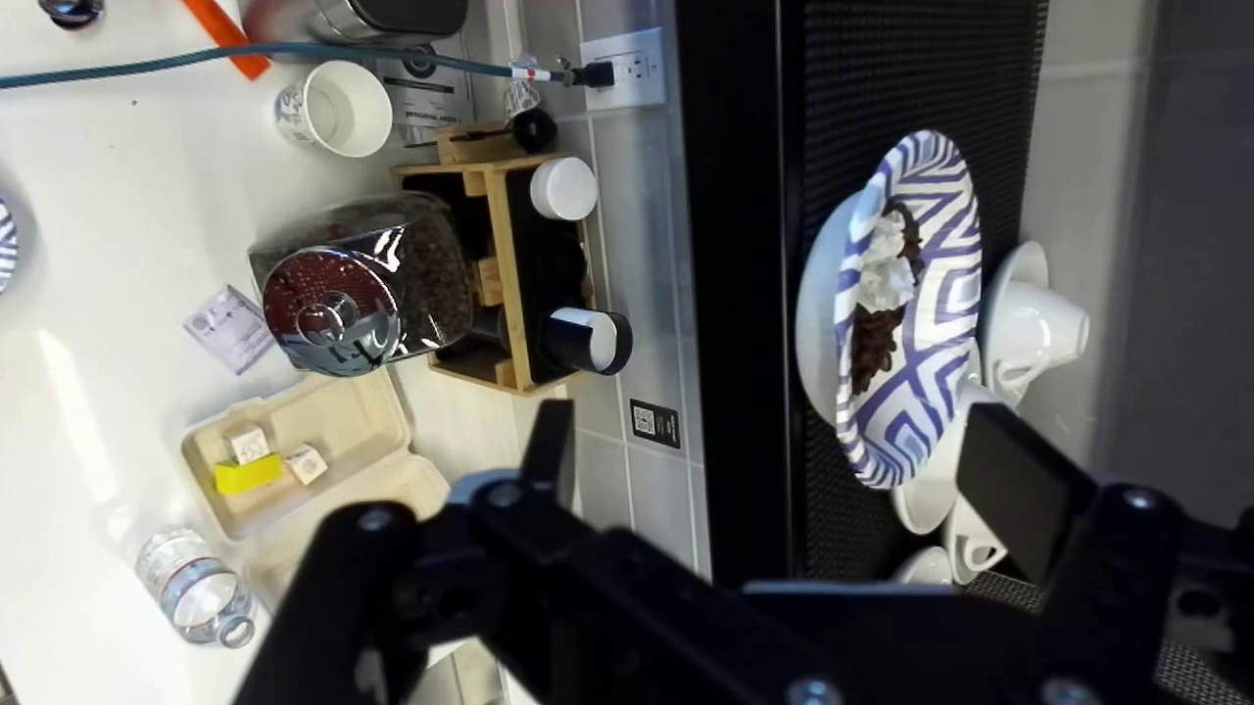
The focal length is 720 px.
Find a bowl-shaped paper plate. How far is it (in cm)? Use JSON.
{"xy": [890, 419], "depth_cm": 34.2}
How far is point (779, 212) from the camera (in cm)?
28.2
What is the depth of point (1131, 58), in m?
0.46
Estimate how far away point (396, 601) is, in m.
0.10
